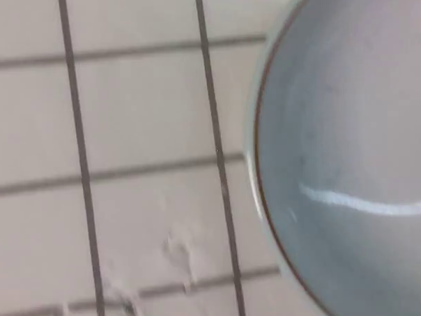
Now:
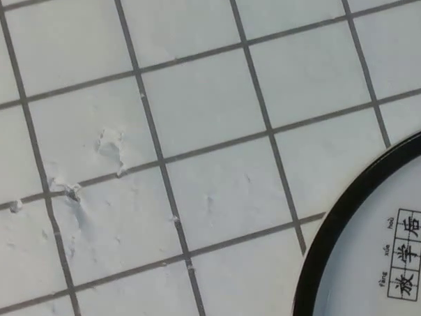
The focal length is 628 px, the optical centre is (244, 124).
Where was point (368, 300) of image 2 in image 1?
out of view
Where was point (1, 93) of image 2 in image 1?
[59, 166]
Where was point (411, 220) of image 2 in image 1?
out of view
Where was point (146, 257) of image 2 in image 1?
out of view
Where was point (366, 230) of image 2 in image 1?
out of view
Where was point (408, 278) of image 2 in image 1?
out of view
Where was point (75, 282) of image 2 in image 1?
out of view
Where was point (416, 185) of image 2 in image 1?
out of view
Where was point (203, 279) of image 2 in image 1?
out of view
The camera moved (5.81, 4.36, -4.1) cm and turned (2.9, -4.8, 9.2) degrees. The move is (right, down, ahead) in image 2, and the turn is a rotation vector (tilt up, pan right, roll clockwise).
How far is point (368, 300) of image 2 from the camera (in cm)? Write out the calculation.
Same point in image 1: out of view, so can't triangulate
Depth ~ 25.3 cm
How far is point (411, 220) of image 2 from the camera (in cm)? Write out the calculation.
Same point in image 1: out of view, so can't triangulate
Depth ~ 25.7 cm
